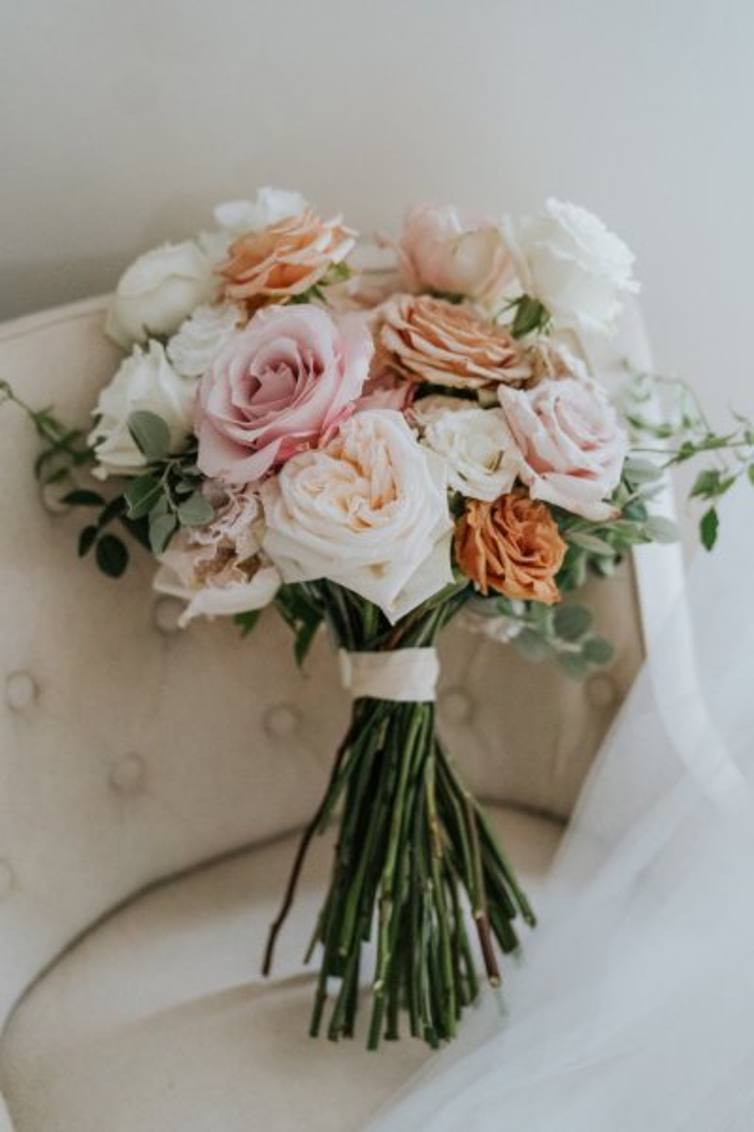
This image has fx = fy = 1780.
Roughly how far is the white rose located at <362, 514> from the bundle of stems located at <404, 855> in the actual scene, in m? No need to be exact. 0.22 m
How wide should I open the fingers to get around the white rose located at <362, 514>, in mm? 94 mm
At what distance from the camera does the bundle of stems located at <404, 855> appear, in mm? 968 mm
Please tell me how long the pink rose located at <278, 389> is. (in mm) 106 mm
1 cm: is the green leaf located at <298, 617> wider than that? Yes
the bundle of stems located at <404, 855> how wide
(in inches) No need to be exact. 5 in
